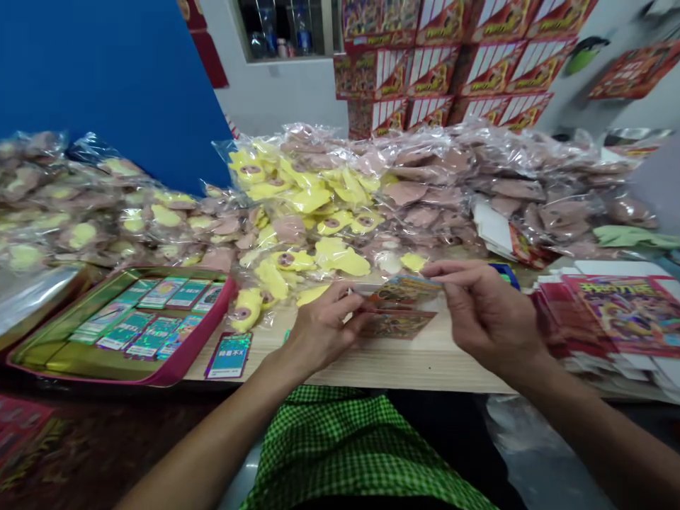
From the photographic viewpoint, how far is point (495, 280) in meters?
0.172

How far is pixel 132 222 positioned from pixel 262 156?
38.6 cm

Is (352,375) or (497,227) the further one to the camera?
(497,227)

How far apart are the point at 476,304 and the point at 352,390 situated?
0.433 metres

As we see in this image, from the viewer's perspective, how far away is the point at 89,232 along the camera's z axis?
0.486 m

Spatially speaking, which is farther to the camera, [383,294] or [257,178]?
[257,178]

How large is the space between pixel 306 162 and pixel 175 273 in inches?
17.75

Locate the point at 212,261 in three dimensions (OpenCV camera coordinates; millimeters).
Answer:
(-299, 18, 519)

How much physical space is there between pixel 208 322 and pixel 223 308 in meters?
0.038

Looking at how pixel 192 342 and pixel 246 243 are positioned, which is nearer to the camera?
pixel 192 342

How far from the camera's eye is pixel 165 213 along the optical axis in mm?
503

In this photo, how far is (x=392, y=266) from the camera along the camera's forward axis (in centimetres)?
50.1

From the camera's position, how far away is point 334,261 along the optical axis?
18.95 inches

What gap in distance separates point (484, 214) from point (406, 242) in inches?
7.24

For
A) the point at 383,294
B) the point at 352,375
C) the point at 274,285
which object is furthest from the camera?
the point at 274,285

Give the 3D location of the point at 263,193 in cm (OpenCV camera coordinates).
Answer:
(-16.1, -17.2, 46.8)

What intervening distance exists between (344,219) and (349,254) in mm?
113

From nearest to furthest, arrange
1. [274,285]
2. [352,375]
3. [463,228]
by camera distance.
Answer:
[352,375] → [274,285] → [463,228]

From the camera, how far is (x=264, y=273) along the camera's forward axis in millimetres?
427

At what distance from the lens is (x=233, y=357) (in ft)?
1.214

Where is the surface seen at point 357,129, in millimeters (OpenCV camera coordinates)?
(76, -717, 958)

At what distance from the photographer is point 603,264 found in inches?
14.86

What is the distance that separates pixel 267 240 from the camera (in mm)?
494
